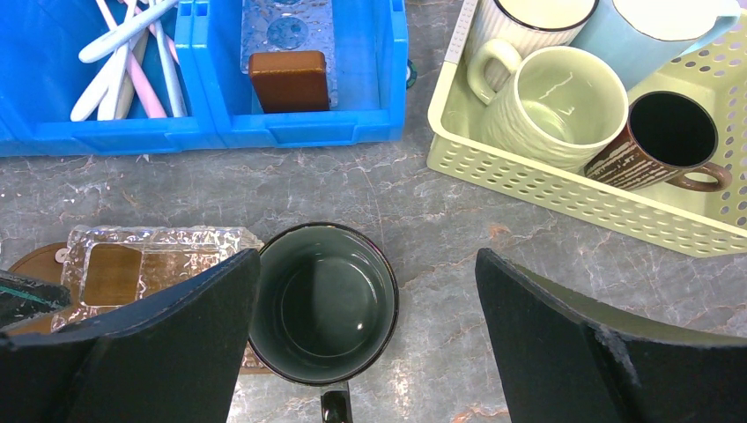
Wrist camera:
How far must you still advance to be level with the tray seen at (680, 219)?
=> about 9.2 centimeters
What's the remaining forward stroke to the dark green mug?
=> about 5.3 centimeters
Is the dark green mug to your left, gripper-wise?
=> yes
